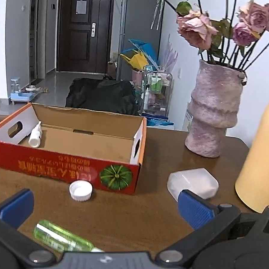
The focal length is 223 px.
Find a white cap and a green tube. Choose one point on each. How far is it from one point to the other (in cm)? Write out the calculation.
White cap: pixel (80, 190), depth ≈ 39.7 cm
Green tube: pixel (63, 237), depth ≈ 28.7 cm
Gap across the image ≈ 4.5 cm
Depth gap = 39.7 - 28.7 = 11.0 cm
Straight-line distance = sqrt(gap across the image^2 + depth gap^2) = sqrt(4.5^2 + 11.0^2) = 11.9 cm
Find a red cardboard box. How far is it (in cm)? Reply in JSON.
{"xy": [58, 162], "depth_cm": 41.2}
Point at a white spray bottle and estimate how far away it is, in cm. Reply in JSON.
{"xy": [35, 135], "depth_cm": 54.3}
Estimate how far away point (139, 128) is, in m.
0.581
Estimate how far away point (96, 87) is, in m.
1.672
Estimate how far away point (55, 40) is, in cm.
449.1
